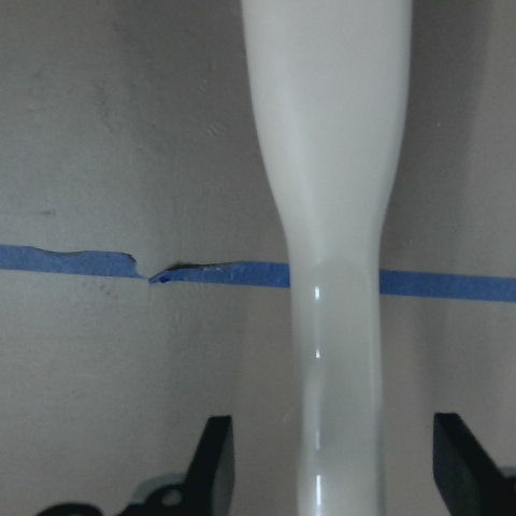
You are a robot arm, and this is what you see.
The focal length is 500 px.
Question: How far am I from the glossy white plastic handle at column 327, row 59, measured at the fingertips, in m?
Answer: 0.114 m

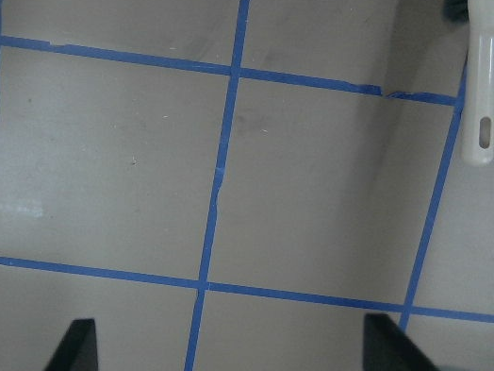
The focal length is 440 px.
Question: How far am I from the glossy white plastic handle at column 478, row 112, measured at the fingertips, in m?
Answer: 0.347 m

